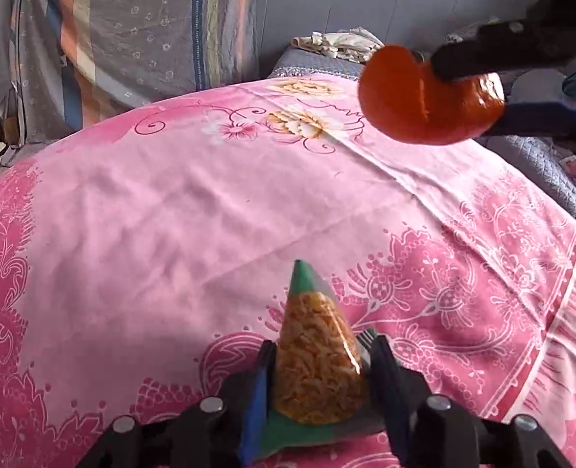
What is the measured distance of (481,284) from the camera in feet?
0.571

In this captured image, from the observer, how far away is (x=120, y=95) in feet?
4.680

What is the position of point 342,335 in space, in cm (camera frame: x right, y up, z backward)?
(1.9, -3.5, -9.9)

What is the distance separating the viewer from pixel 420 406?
6.7 centimetres

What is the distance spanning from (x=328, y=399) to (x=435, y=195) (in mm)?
215

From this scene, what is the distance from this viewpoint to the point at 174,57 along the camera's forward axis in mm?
1325

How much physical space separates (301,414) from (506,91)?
232.6 centimetres

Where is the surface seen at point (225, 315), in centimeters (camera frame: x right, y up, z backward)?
(-3.3, -4.1, -14.9)

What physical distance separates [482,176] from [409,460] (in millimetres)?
324

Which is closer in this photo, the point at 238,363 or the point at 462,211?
the point at 238,363

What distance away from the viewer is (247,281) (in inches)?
6.54

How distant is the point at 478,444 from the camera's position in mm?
48

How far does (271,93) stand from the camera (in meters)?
0.399

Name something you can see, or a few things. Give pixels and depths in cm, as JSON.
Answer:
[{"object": "pink floral cloth", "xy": [176, 215], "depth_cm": 20.1}, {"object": "peel", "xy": [421, 98], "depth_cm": 9.3}, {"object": "snack packet", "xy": [318, 357], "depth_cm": 9.6}]

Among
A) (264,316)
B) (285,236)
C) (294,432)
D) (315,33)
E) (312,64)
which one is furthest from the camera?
(315,33)

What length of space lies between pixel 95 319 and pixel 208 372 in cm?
7.3

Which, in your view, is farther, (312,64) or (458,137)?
(312,64)

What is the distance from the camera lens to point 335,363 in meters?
0.095
